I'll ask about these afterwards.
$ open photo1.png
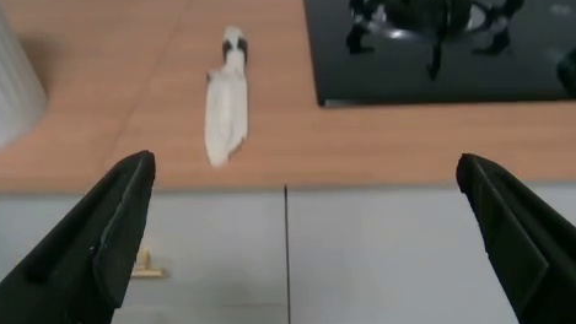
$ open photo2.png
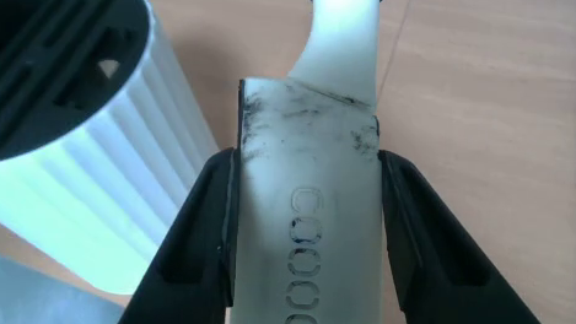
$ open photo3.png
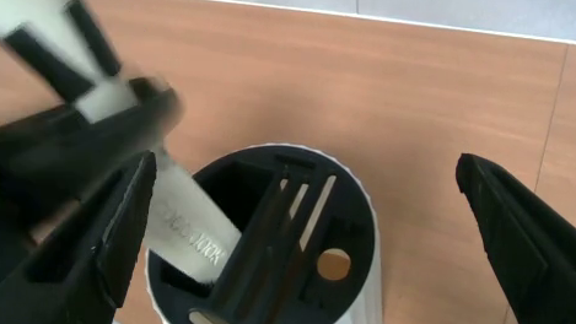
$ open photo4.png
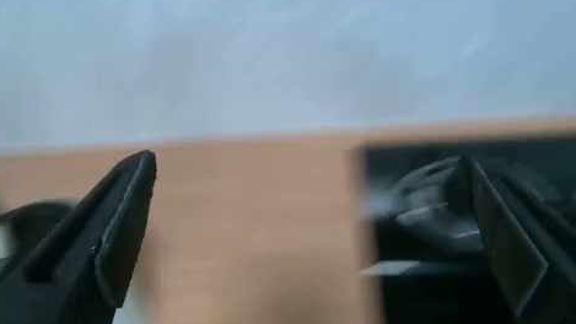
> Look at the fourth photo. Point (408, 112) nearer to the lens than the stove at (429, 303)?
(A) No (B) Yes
(A) No
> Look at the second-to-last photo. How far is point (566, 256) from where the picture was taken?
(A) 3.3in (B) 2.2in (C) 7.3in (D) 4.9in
(A) 3.3in
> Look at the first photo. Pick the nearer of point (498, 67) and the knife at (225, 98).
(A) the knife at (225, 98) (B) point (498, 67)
(A) the knife at (225, 98)
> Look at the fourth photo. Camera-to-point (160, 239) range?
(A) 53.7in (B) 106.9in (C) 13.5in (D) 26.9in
(D) 26.9in
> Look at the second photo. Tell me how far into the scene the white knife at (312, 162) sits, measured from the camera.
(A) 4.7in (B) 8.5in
(A) 4.7in
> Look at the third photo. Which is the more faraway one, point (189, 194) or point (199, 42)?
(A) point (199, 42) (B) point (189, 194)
(A) point (199, 42)
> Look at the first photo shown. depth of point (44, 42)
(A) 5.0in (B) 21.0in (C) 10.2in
(B) 21.0in
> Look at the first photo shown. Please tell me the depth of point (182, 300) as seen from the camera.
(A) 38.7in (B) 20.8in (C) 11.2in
(B) 20.8in
